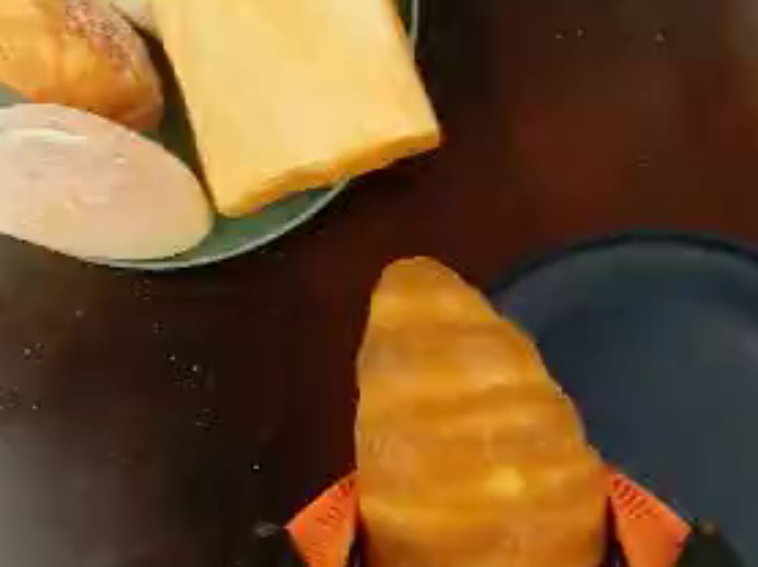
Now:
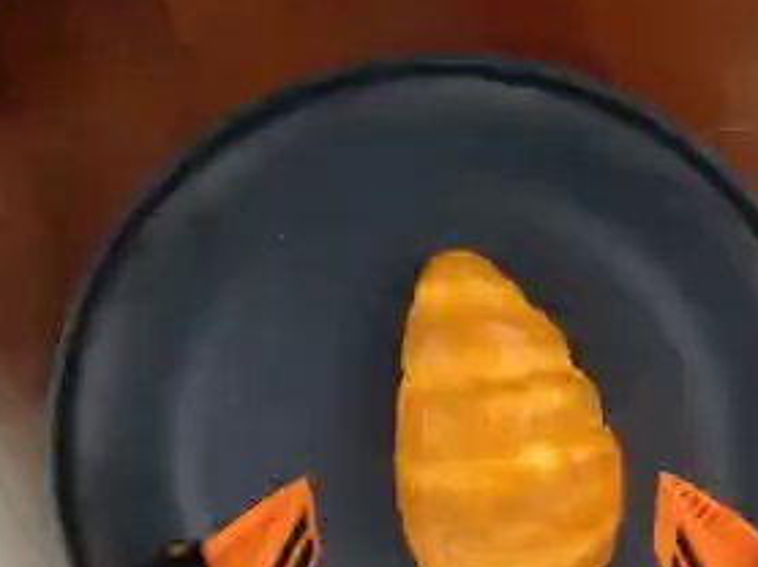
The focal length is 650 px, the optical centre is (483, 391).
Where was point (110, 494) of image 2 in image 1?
hidden
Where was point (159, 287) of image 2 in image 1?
hidden
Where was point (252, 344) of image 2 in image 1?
hidden
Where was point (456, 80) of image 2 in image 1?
[707, 248]
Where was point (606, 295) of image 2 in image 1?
out of view
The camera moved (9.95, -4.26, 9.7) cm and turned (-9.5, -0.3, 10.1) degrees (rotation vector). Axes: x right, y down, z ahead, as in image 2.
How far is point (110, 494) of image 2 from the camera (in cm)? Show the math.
Match in image 1: hidden, so can't triangulate
Estimated depth: about 22.0 cm
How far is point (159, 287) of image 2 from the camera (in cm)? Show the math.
Match in image 1: hidden, so can't triangulate
Estimated depth: about 21.2 cm
